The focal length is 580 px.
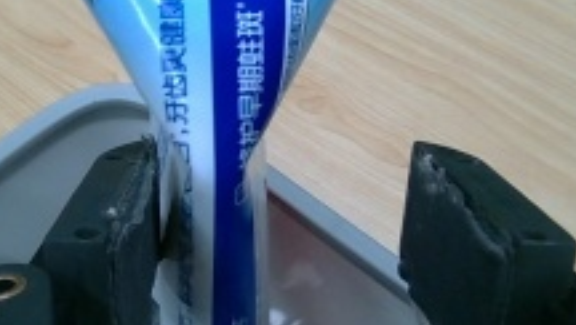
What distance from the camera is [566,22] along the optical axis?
1.143 ft

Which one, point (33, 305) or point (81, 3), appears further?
point (81, 3)

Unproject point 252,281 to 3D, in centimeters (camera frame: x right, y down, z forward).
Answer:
(-0.6, 1.9, 9.2)

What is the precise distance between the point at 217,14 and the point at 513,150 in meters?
0.251

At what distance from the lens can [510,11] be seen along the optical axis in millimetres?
352

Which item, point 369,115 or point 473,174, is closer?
point 473,174

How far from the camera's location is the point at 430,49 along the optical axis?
1.082 ft

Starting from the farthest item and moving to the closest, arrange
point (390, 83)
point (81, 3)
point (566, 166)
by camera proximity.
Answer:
1. point (81, 3)
2. point (390, 83)
3. point (566, 166)

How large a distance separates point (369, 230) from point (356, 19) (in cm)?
13.8

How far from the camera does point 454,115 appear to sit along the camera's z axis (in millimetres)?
303

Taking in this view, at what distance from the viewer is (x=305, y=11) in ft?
0.241

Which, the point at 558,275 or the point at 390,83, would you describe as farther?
the point at 390,83

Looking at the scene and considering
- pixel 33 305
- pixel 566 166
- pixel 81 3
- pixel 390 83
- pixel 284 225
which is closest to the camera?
pixel 33 305

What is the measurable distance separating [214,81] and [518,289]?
0.149ft

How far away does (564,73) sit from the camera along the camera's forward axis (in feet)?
1.064

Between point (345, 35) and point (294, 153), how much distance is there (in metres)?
0.088

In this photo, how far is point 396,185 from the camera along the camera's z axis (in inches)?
10.87

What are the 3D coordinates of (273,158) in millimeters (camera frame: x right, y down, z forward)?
(-8, -2, 281)

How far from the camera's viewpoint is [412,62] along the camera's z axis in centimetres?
32.3

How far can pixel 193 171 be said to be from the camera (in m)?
0.078

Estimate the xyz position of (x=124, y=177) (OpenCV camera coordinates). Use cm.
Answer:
(-2.4, 0.2, 8.3)

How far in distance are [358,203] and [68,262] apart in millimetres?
211

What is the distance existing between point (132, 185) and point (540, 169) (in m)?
0.250
